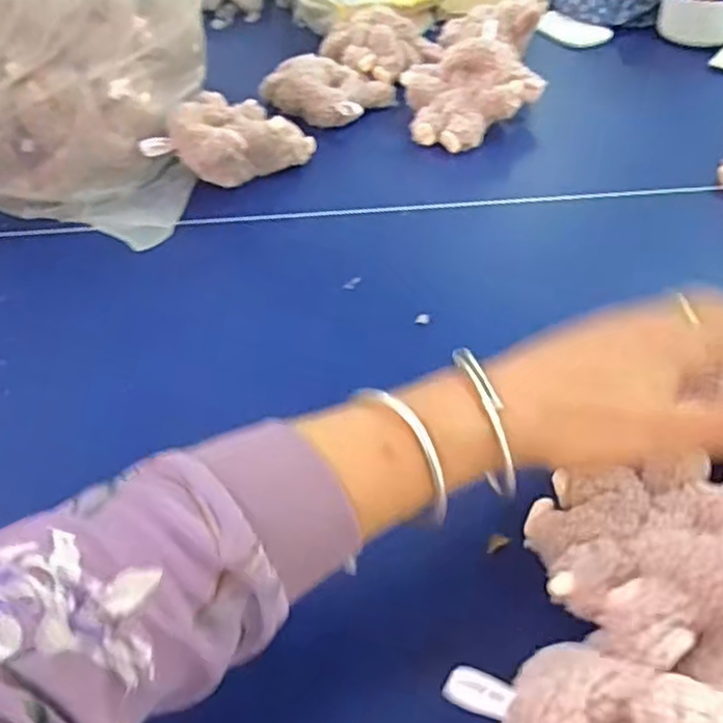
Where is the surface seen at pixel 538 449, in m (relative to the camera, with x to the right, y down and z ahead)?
(0.077, 0.038, 0.301)

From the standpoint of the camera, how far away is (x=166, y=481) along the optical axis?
0.266 metres

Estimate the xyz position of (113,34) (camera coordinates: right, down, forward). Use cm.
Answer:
(-20.5, -27.1, 57.3)

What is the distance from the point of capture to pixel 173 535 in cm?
25.0

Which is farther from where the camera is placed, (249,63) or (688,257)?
(249,63)

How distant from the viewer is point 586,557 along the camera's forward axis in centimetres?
32.7

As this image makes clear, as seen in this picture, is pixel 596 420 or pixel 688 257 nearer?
pixel 596 420

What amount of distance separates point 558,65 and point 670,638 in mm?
672

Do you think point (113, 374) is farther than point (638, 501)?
Yes

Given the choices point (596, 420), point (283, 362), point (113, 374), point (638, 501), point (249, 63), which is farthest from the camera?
point (249, 63)

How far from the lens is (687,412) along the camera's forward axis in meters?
0.288

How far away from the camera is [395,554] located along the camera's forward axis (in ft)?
1.296

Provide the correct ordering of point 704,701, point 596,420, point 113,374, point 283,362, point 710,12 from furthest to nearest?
point 710,12
point 283,362
point 113,374
point 596,420
point 704,701

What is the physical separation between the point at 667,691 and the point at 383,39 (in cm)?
68.4

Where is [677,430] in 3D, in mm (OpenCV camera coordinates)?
(131, 29, 287)

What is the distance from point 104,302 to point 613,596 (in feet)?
1.475

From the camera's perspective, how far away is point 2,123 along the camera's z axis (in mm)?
567

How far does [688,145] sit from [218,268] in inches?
17.61

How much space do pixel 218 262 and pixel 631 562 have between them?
424mm

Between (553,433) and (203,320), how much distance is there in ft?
1.283

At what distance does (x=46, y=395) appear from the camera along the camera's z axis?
1.781 feet

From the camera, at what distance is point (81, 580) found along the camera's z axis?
240 millimetres

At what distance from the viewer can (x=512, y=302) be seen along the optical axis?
2.210 ft
